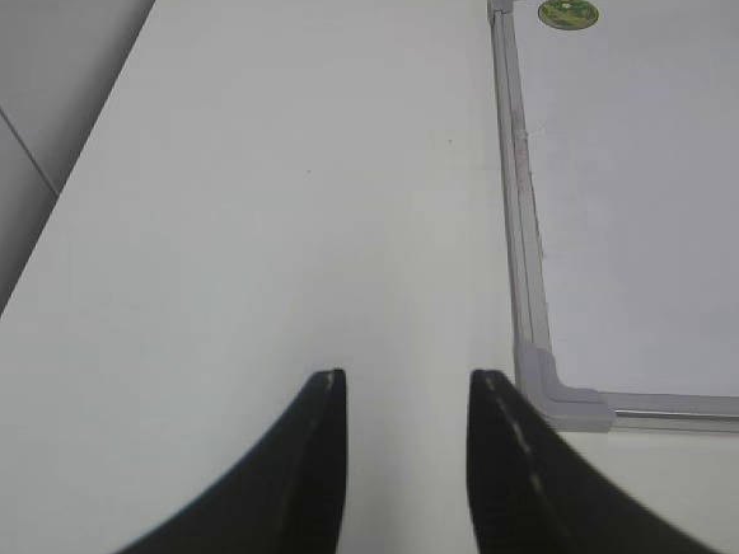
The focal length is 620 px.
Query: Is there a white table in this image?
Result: Yes
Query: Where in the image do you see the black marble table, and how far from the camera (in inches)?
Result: Not visible
